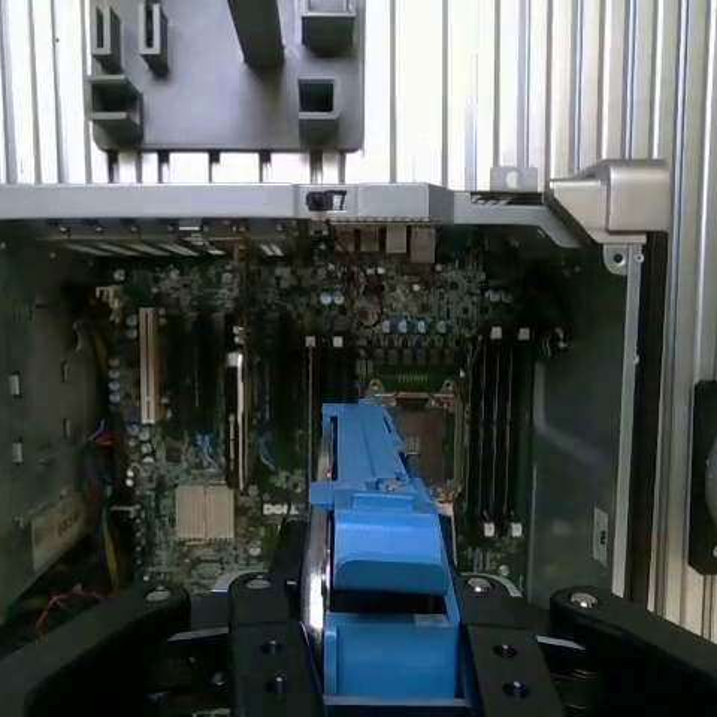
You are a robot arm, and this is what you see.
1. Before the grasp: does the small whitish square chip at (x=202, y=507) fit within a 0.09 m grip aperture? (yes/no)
yes
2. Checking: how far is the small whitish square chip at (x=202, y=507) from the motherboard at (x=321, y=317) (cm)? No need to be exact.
17 cm
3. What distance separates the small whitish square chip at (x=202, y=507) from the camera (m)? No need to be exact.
0.46 m
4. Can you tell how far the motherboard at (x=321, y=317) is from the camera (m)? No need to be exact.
0.44 m
